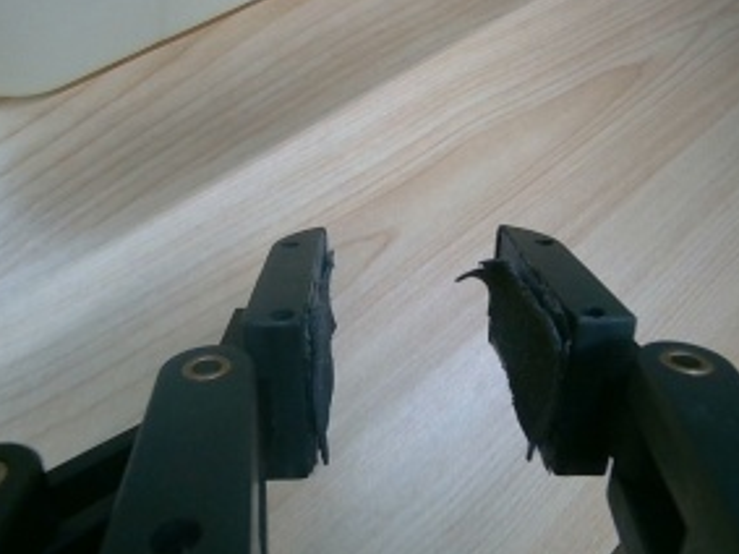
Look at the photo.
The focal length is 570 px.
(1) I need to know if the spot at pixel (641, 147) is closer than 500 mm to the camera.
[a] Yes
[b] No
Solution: a
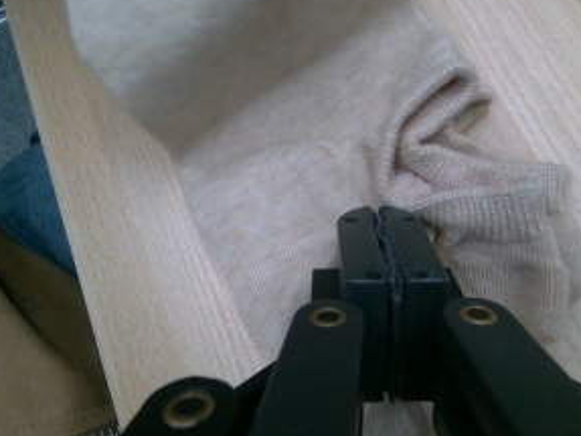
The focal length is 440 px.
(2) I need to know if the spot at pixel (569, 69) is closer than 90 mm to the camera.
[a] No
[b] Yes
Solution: a
